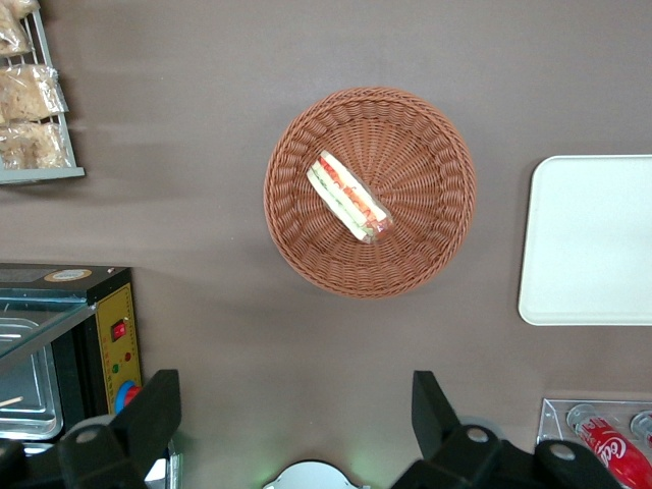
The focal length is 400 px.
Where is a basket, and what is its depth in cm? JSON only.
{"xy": [428, 133], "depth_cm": 54.3}
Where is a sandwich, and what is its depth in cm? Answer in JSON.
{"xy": [348, 198], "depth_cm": 50.5}
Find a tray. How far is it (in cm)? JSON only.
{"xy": [596, 240], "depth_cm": 59.8}
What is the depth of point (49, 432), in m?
0.59
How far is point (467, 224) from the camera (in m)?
0.55
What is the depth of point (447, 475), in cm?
8.4
